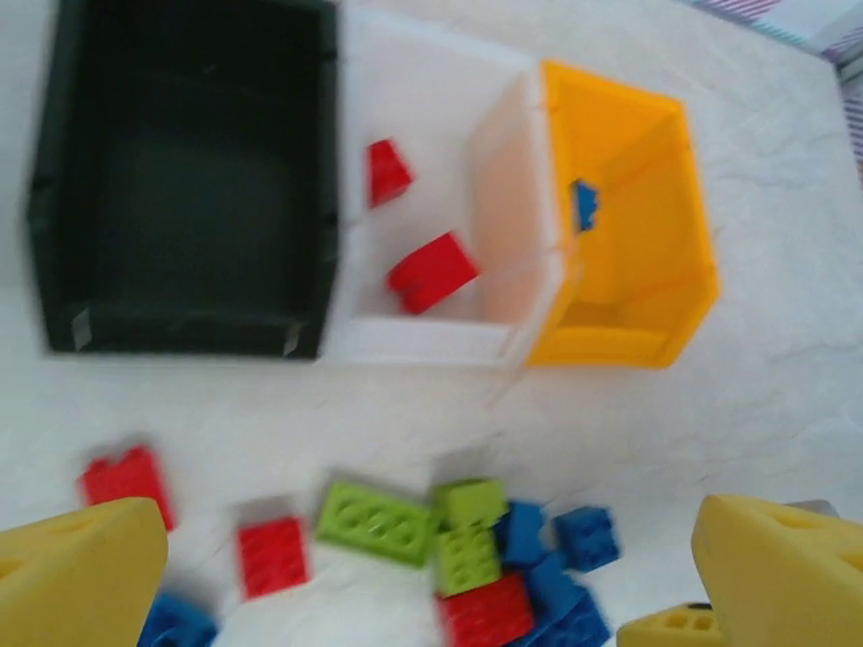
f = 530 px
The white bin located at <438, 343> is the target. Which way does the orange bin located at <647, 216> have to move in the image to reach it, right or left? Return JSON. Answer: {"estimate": "left"}
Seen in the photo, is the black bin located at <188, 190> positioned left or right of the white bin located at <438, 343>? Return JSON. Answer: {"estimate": "left"}
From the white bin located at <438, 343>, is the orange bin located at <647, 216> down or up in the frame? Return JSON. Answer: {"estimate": "up"}
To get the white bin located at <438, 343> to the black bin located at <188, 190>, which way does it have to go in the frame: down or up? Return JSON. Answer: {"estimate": "up"}
